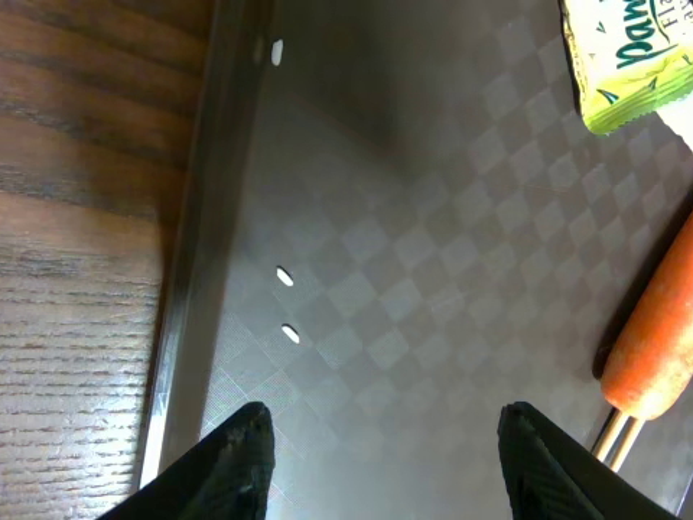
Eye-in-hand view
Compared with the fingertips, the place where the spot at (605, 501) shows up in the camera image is lower.
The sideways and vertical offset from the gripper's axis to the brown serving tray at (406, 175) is 6 millimetres right and 32 millimetres up.
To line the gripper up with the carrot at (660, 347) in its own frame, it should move 109 millimetres right and 41 millimetres down.
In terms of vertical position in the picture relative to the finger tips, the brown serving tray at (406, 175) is further up.
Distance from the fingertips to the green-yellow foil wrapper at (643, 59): 151 millimetres.
